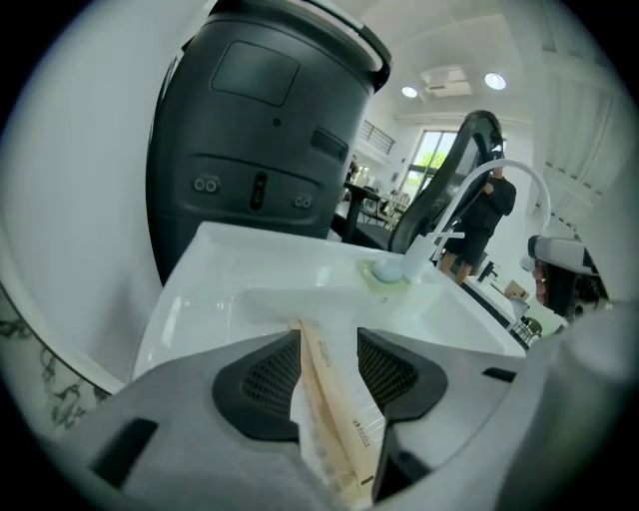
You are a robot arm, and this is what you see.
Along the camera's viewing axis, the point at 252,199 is 31.7 centimeters out.
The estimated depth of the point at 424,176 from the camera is 431.0 centimeters.
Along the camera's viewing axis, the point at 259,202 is 32.8 centimeters out.
